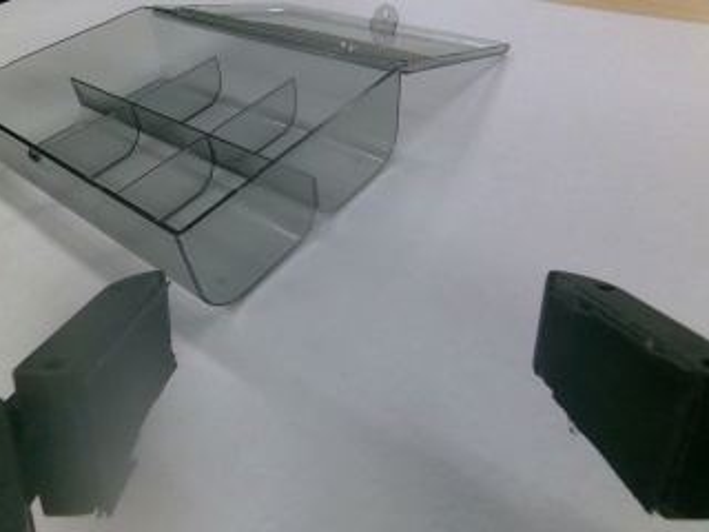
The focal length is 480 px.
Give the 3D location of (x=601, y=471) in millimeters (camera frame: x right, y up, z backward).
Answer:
(65, -54, -133)

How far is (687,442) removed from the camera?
67 millimetres

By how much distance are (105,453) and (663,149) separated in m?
0.251

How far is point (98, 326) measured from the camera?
0.072 metres

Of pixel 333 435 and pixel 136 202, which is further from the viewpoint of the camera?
pixel 136 202

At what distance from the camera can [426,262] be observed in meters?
0.185

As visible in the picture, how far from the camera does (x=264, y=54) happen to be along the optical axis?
24.1cm

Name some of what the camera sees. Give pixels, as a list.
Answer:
- box [173,142]

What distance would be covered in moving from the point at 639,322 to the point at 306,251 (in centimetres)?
13.1

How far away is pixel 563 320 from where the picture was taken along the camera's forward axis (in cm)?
8.7

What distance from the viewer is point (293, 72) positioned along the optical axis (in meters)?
0.238

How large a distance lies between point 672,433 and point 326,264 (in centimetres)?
13.1

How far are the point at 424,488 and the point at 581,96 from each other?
0.729ft

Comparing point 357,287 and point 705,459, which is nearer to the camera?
point 705,459

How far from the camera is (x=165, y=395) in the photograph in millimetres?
149

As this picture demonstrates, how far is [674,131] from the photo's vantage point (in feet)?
0.779

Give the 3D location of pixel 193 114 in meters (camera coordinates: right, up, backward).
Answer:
(-0.092, 0.087, -0.267)

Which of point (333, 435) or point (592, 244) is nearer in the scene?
point (333, 435)
